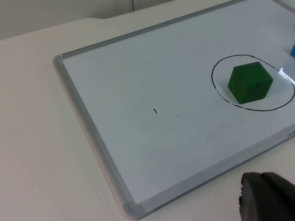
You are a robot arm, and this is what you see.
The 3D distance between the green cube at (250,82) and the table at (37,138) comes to fifteen inches.
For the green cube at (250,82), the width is three inches.
